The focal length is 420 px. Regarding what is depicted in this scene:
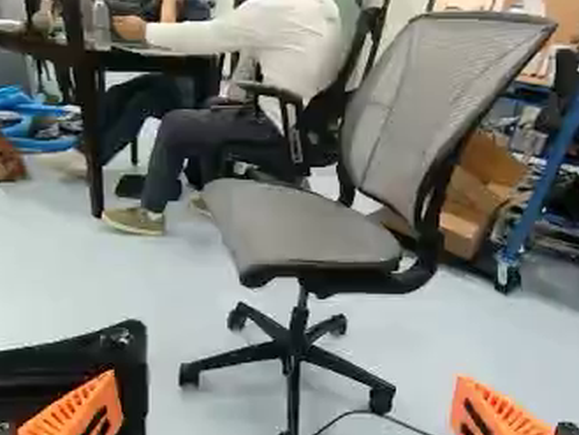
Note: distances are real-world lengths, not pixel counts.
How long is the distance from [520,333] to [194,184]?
6.627 feet

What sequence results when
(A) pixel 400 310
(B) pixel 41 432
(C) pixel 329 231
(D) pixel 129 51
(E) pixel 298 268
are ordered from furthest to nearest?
1. (D) pixel 129 51
2. (A) pixel 400 310
3. (C) pixel 329 231
4. (E) pixel 298 268
5. (B) pixel 41 432

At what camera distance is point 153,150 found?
78.62 inches

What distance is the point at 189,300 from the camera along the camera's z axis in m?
1.621

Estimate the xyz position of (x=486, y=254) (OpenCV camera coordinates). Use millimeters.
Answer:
(1105, 216, 2350)

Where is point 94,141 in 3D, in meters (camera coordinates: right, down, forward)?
(-0.911, -0.339, 2.056)

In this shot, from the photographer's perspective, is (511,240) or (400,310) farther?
(511,240)

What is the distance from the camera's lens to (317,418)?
1144 millimetres

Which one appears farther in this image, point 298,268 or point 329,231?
point 329,231

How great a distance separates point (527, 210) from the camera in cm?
209.9

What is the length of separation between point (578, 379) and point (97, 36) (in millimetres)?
2474

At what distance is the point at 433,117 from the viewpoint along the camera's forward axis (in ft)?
3.301

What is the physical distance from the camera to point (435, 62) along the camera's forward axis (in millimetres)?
1083

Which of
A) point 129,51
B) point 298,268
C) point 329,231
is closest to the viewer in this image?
point 298,268

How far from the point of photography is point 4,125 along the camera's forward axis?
292.5 centimetres

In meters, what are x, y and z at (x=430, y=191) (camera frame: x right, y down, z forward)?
(0.311, -0.052, 0.950)

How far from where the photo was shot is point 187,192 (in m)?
2.705

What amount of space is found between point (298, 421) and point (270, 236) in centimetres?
50.9

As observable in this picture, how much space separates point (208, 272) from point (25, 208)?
1087 millimetres

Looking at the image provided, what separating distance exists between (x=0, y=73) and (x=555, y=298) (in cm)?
418.6

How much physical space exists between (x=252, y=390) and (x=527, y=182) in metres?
2.219

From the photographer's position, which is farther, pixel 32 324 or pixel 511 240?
pixel 511 240

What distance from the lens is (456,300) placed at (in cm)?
196.2
